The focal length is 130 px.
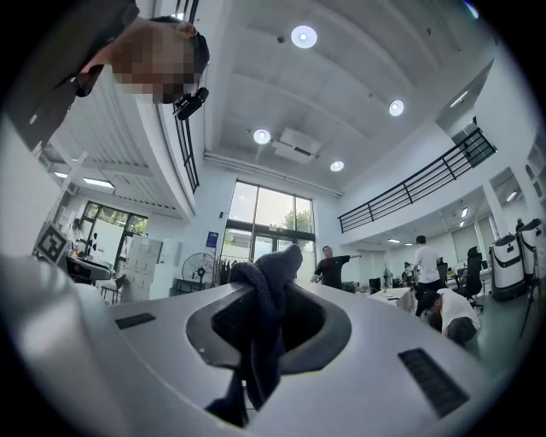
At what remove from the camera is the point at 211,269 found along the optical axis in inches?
123.75

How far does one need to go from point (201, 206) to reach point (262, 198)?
2.232m

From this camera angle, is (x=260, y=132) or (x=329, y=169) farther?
(x=329, y=169)

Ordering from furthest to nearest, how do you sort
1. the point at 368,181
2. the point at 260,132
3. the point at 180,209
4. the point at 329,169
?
the point at 329,169
the point at 368,181
the point at 260,132
the point at 180,209

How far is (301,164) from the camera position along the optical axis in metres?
5.542

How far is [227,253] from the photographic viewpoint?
12.157ft

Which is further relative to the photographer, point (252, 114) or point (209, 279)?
point (252, 114)

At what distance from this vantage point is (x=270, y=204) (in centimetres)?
500.0

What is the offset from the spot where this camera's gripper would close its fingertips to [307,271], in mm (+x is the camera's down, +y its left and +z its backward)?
(2003, -1287, -4306)

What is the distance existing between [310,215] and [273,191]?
1.944 meters

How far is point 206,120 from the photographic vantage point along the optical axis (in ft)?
9.761

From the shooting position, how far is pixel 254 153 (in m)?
5.128

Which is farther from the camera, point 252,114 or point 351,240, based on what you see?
point 351,240

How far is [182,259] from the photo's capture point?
2982 millimetres

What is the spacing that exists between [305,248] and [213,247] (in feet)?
10.695

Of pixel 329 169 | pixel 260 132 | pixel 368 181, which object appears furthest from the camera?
pixel 329 169

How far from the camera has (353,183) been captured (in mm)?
5198

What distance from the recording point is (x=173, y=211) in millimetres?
3237

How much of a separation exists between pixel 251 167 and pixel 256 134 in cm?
125.8

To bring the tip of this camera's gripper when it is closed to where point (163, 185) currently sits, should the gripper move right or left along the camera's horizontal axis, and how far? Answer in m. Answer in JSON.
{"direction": "left", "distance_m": 1.924}

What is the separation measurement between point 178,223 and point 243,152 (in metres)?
3.699

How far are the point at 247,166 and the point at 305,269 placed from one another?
4.331 metres

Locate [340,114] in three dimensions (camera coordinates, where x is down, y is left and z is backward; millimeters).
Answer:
(-3479, -2347, -3447)

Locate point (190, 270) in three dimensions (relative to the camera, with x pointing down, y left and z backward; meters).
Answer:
(1.468, 2.176, -2.932)

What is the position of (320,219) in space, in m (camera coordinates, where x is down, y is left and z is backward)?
(0.168, -2.003, -5.210)

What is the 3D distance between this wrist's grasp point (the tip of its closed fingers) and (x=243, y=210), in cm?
448.2

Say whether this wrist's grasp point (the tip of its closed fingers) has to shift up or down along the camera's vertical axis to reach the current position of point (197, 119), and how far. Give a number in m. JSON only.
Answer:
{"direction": "up", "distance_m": 2.507}
